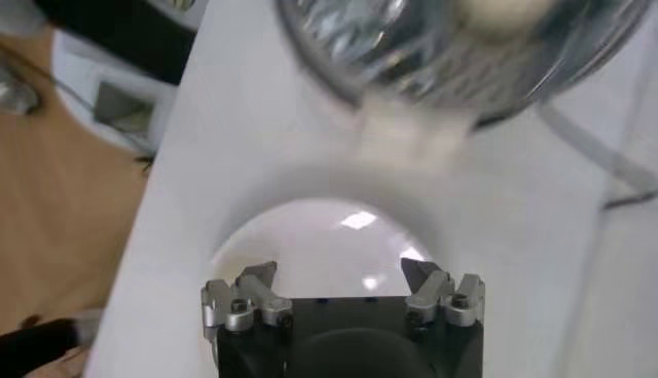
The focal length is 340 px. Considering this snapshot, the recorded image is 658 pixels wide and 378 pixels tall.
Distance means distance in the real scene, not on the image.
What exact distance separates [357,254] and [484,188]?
0.192m

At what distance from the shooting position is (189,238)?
1.457 feet

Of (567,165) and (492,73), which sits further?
(567,165)

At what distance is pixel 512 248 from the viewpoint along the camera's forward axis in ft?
1.477

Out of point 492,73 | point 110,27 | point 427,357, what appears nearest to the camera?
point 427,357

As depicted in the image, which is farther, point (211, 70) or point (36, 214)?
point (36, 214)

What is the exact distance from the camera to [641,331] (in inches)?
17.63

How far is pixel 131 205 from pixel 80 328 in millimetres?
417

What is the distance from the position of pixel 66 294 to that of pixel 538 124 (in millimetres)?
1504

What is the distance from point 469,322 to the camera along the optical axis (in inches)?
5.71

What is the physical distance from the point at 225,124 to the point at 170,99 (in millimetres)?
616

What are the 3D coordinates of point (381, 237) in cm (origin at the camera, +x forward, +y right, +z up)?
(43.2, 6.4, -5.4)

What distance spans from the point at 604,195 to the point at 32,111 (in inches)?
65.17

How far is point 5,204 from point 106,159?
1.329ft

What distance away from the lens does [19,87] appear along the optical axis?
44.78 inches

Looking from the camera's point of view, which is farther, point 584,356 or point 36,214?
point 36,214

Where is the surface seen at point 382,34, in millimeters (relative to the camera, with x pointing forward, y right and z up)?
(304, 47, 145)

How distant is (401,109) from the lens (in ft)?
0.813

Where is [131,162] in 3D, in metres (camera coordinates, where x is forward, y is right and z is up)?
(1.191, -0.709, 0.114)

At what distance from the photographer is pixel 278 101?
1.480 ft

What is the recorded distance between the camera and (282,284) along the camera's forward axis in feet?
1.443

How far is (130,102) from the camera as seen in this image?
1.045m

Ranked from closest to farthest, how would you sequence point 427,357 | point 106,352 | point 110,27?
1. point 427,357
2. point 106,352
3. point 110,27
